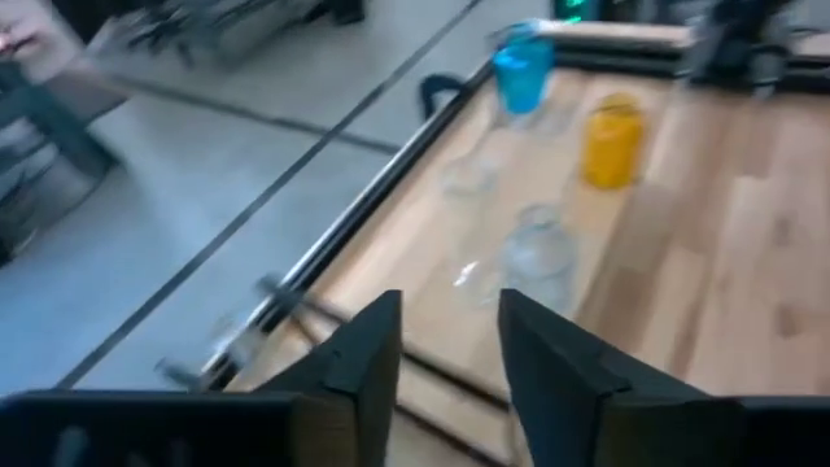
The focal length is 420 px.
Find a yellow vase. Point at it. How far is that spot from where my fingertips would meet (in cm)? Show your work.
Where the fingertips would meet: at (456, 310), depth ≈ 11.0 cm
Yellow vase: at (615, 127), depth ≈ 43.7 cm
Ahead = object depth - fingertip depth = 43.7 - 11.0 = 32.7 cm
Right of the fingertips ≈ 19.7 cm
Down from the fingertips ≈ -13.3 cm
Distance = sqrt(ahead^2 + right^2 + down^2) = sqrt(32.7^2 + 19.7^2 + (-13.3)^2) = 40.4 cm
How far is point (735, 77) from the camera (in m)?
0.62
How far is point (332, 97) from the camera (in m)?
2.68
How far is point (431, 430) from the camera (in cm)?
38.8
